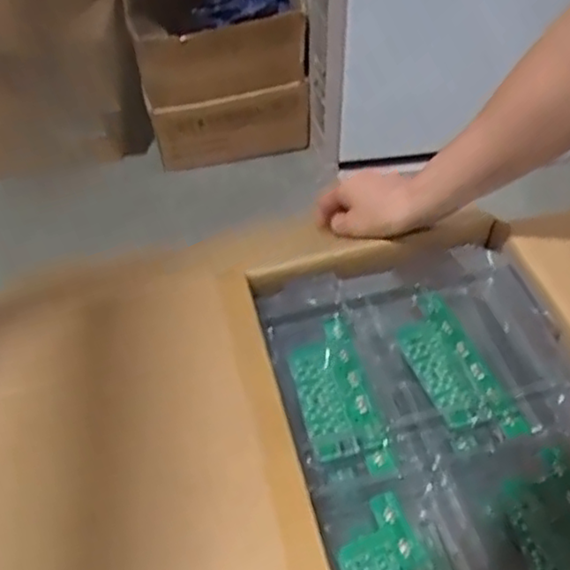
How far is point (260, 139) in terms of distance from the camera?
1364mm

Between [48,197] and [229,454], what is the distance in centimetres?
99.4

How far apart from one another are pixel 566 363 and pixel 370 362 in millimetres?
152

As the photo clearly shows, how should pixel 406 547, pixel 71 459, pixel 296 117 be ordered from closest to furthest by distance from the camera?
pixel 406 547, pixel 71 459, pixel 296 117

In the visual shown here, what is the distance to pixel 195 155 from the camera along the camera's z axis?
1.365 meters

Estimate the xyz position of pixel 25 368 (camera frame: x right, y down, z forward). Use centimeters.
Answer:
(-19.2, 6.1, 48.9)

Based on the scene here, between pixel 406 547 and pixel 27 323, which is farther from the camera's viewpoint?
pixel 27 323

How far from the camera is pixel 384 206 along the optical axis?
56.5 cm

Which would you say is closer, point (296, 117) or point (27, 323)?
point (27, 323)

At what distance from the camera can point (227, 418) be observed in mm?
538

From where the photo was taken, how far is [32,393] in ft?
1.607

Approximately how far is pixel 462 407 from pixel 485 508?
78 millimetres

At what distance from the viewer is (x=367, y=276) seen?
56.4 cm

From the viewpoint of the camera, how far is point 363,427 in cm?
50.4

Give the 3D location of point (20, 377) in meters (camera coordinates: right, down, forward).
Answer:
(-0.194, 0.067, 0.488)

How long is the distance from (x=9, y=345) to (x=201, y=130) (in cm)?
91.0

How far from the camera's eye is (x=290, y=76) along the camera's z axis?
4.207ft

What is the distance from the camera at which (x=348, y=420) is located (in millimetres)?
510

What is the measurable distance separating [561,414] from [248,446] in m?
0.242

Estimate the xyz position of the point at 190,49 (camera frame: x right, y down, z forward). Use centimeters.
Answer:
(-17.2, -42.5, 116.9)

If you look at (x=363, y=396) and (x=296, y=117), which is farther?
(x=296, y=117)

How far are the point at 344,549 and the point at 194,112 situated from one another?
1.009 m

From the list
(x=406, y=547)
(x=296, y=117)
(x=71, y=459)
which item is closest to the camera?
(x=406, y=547)
